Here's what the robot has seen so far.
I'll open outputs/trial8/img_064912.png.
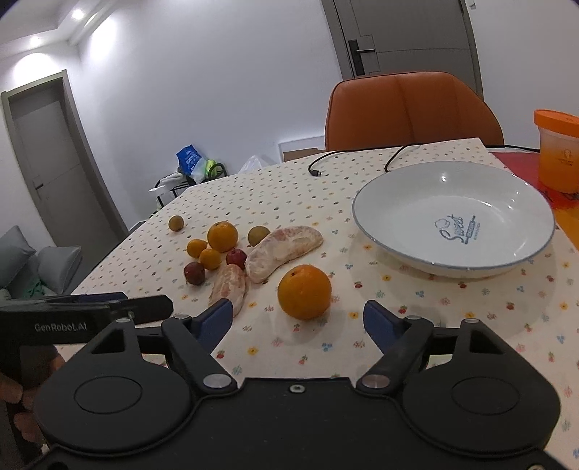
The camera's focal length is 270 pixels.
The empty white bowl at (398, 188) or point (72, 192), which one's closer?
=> Should be the empty white bowl at (398, 188).
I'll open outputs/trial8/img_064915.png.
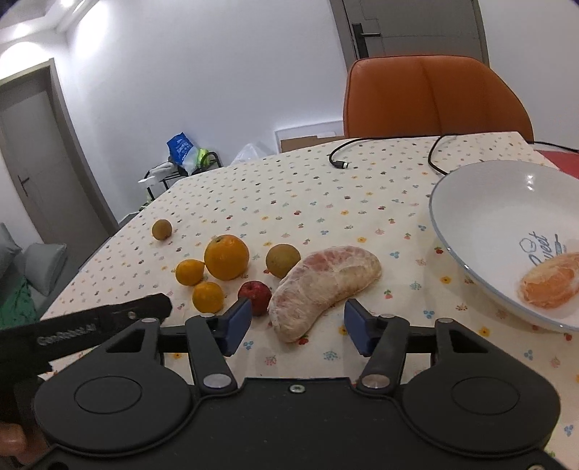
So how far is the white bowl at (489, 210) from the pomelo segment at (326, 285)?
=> Roughly 0.16 meters in a straight line.
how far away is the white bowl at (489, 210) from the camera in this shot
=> Close to 0.20 meters.
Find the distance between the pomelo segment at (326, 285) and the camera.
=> About 0.18 meters from the camera.
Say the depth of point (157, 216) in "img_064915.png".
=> Looks like 0.40 meters.
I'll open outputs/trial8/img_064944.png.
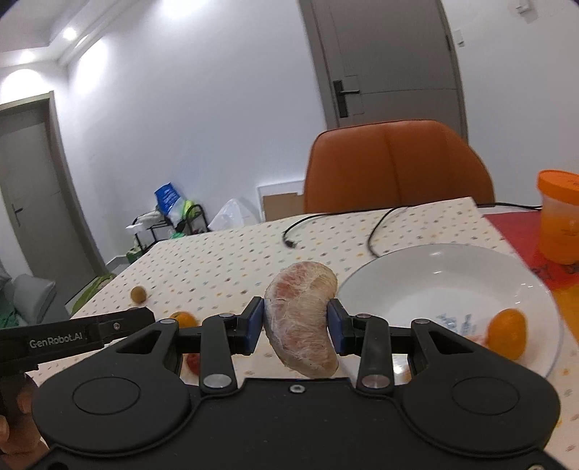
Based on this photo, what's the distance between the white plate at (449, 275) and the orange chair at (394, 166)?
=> That's roughly 0.42 meters.
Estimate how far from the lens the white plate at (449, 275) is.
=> It's about 0.26 meters away.
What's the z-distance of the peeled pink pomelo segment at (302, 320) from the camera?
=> Roughly 0.12 meters from the viewpoint.
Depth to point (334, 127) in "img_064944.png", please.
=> I'd estimate 1.53 meters.
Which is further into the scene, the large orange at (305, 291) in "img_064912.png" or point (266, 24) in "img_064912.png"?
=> My answer is point (266, 24) in "img_064912.png".
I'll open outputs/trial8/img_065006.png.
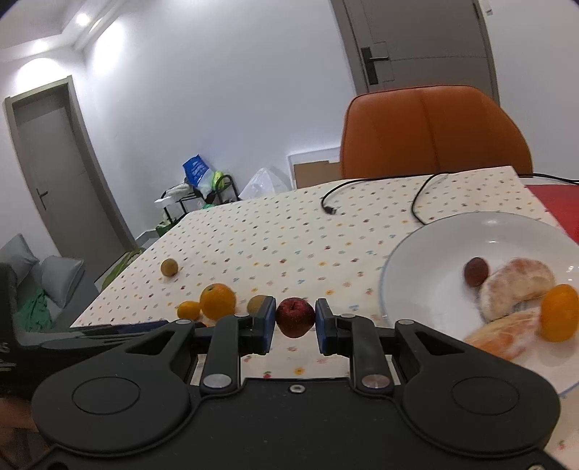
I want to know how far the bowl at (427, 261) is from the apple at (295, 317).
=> Best guess: 0.16 meters.
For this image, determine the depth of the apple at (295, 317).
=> 0.12 meters or so.
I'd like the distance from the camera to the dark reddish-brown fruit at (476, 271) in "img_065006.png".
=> The depth is 0.19 meters.
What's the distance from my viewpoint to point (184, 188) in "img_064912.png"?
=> That's 2.13 meters.
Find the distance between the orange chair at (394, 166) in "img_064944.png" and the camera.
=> It's about 0.61 meters away.
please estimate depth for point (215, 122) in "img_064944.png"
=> About 1.65 meters.
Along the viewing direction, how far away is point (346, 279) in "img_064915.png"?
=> It's roughly 0.18 meters from the lens.
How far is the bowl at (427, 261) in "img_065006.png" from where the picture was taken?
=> Looks like 0.23 meters.
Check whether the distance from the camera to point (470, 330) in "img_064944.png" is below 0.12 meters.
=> Nope.
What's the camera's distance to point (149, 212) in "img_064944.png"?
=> That's 2.08 meters.
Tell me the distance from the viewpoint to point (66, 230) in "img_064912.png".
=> 1.89 meters, roughly.
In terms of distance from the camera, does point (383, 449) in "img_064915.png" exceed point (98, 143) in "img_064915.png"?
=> Nope.
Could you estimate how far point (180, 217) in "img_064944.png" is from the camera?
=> Looks like 1.81 meters.
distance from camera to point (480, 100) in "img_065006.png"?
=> That's 0.46 meters.
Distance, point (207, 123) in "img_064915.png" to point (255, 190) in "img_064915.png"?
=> Around 1.64 meters.
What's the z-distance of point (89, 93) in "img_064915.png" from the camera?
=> About 1.68 meters.
